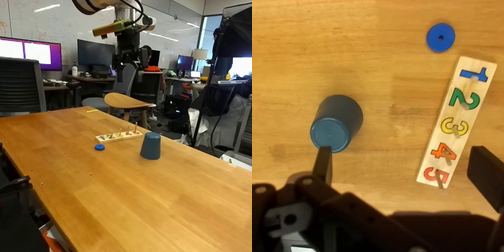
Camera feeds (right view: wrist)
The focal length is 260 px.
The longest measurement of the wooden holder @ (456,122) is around 0.217 m.
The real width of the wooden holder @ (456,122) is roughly 0.057 m.
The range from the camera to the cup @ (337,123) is 0.340 m.
